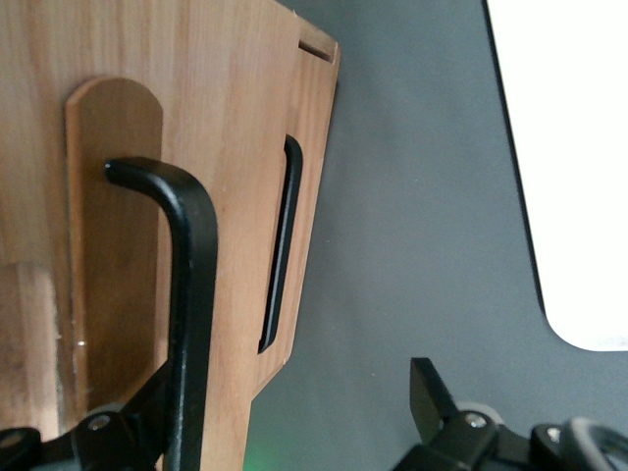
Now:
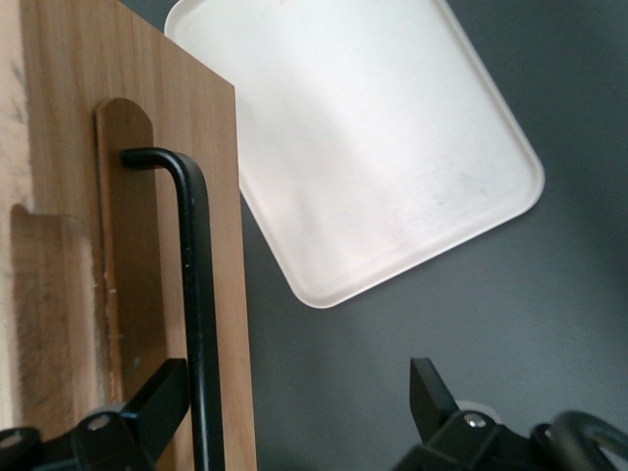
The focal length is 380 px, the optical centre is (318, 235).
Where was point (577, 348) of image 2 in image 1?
out of view
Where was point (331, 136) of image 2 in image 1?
out of view
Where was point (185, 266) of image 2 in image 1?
moved
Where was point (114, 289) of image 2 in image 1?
moved
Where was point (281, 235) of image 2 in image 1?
[551, 241]
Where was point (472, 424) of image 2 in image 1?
on the gripper
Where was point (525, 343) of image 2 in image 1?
out of view
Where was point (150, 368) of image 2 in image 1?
moved
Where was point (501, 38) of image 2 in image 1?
out of view
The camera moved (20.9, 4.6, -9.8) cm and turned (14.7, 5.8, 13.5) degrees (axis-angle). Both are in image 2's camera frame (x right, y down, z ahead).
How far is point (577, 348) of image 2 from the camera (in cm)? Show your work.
Same point in image 1: out of view, so can't triangulate
Depth by eye ≈ 35.1 cm
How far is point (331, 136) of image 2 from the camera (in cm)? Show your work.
Same point in image 1: out of view, so can't triangulate
Depth by eye ≈ 39.9 cm
